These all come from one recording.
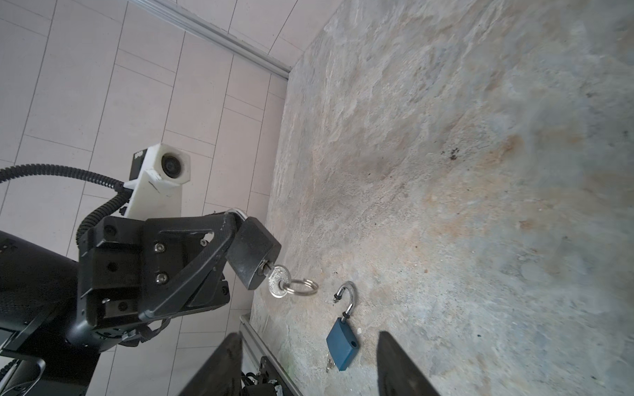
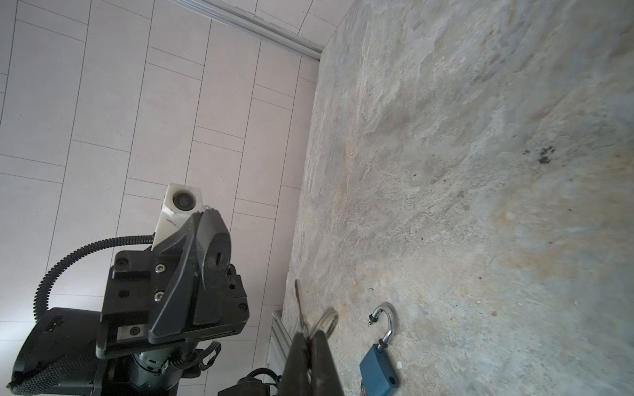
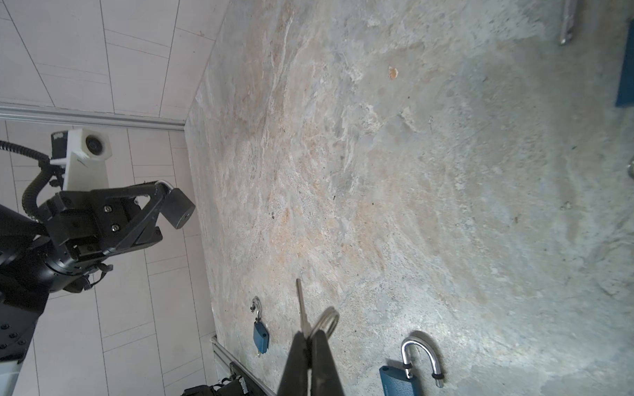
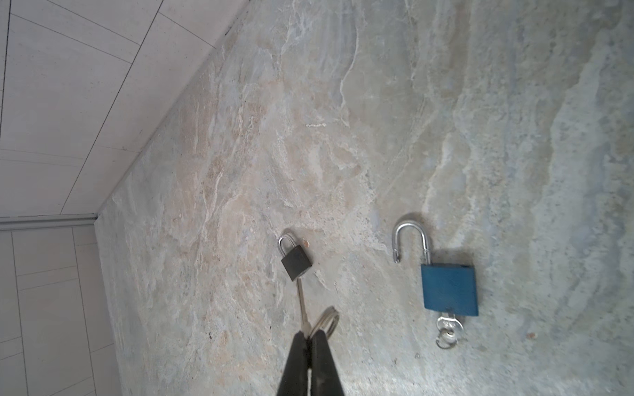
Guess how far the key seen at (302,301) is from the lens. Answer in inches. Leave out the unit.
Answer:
10.9
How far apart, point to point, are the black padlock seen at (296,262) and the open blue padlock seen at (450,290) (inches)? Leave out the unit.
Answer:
6.1
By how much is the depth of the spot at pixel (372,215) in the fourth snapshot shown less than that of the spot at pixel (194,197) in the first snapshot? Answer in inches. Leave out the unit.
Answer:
15.8
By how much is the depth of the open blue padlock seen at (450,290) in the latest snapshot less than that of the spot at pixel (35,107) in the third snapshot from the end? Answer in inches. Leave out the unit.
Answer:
12.1
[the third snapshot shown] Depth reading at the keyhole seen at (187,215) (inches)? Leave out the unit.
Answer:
9.7
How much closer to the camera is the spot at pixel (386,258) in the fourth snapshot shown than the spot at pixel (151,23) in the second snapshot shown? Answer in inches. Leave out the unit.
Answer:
13.9
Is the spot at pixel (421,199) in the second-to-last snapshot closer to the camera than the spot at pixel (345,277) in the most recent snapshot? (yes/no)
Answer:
yes
